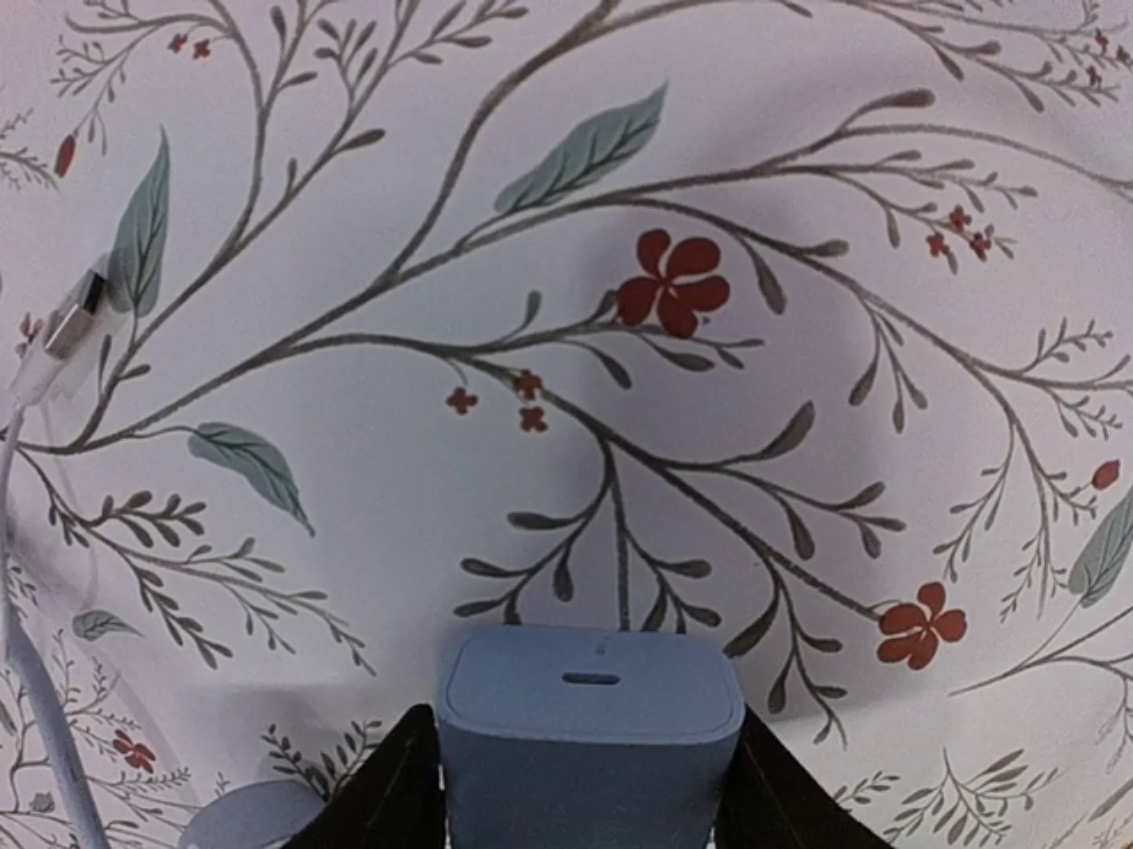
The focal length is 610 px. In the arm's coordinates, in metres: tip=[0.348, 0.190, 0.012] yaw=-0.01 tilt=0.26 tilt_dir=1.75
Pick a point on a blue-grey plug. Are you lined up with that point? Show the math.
Blue-grey plug: at (588, 680)
Going straight down, the gripper lands at: (576, 731)
Offset right in the image ≈ 0.002 m
Offset up in the image ≈ 0.015 m
Image right, in the arm's axes = (cos(yaw), sin(yaw)) = (cos(-0.01), sin(-0.01)) = (1.000, -0.010)
Image up, in the arm's axes = (-sin(yaw), cos(yaw)) = (0.010, 1.000)
Move = offset right × image right + offset up × image up = 0.002 × (1.000, -0.010) + 0.015 × (0.010, 1.000) = (0.002, 0.015) m
Goal = tip + move = (0.348, 0.190) + (0.002, 0.015) = (0.350, 0.205) m
Distance to move = √(0.002² + 0.015²) = 0.015 m
Lined up (within 0.02 m)? 0.015 < 0.02, so yes
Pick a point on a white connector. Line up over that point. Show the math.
White connector: at (71, 326)
Going straight down, the gripper lands at: (576, 731)
Offset right in the image ≈ -0.091 m
Offset up in the image ≈ 0.072 m
Image right, in the arm's axes = (cos(yaw), sin(yaw)) = (cos(-0.01), sin(-0.01)) = (1.000, -0.010)
Image up, in the arm's axes = (-sin(yaw), cos(yaw)) = (0.010, 1.000)
Move = offset right × image right + offset up × image up = -0.091 × (1.000, -0.010) + 0.072 × (0.010, 1.000) = (-0.090, 0.073) m
Goal = tip + move = (0.348, 0.190) + (-0.090, 0.073) = (0.258, 0.263) m
Distance to move = √((-0.090)² + 0.073²) = 0.116 m
Lined up before moving (within 0.02 m)? 0.116 ≥ 0.02, so no
